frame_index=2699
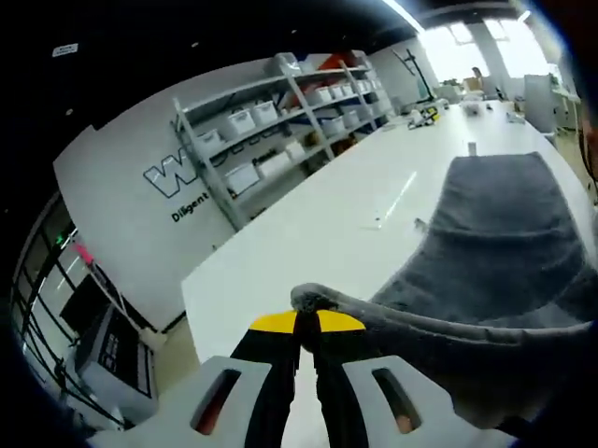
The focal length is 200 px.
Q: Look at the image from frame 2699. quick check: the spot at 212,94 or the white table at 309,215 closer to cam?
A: The white table at 309,215
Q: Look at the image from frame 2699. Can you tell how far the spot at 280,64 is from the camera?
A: 2.05m
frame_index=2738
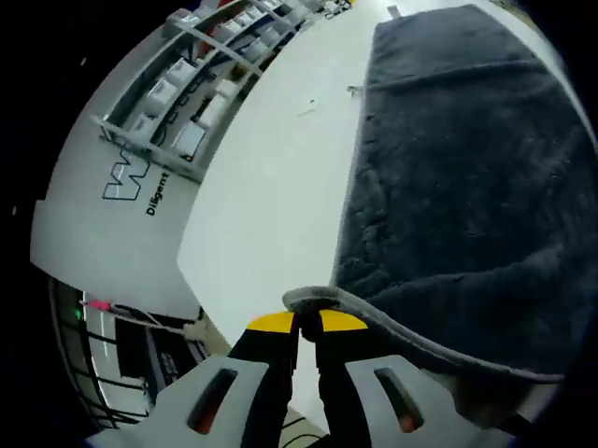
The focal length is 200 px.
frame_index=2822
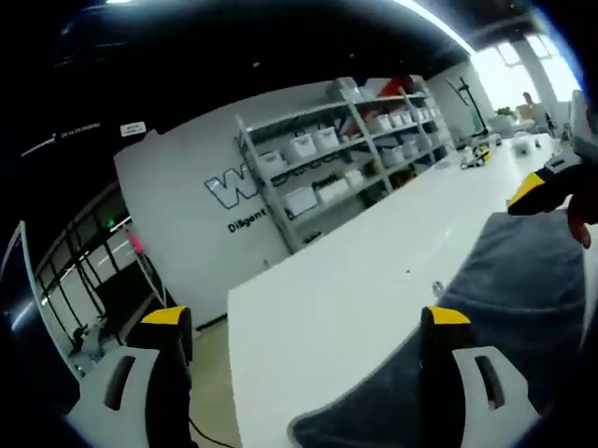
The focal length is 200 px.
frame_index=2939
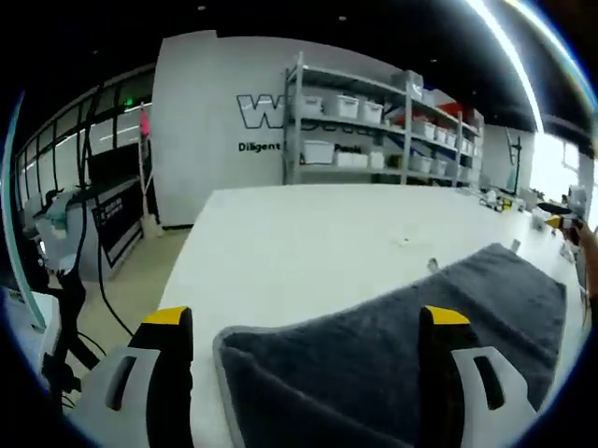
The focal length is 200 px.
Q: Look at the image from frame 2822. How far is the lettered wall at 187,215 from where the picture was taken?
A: 2.17m
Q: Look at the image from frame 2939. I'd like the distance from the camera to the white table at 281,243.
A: 0.40m
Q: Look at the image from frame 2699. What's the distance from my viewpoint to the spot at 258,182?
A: 2.31m
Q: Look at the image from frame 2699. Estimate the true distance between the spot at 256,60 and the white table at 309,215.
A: 3.43m
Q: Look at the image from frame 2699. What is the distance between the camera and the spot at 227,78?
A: 2.24m
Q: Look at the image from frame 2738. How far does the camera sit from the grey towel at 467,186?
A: 0.12m
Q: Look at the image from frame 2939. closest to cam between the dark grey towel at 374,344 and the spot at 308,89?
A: The dark grey towel at 374,344
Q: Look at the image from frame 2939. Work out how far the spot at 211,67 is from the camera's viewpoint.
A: 1.68m
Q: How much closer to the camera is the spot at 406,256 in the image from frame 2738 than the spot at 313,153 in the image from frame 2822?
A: 1.98m
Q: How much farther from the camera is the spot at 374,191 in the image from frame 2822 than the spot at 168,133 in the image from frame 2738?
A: 1.22m
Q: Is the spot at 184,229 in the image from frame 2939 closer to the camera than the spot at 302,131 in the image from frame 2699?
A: Yep
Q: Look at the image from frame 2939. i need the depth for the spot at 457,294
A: 0.23m
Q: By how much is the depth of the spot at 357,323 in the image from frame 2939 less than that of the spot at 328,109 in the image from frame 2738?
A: 0.10m
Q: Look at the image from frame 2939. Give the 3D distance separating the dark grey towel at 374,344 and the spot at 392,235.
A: 0.32m
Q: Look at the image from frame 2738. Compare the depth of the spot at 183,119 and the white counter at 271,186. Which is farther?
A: The spot at 183,119
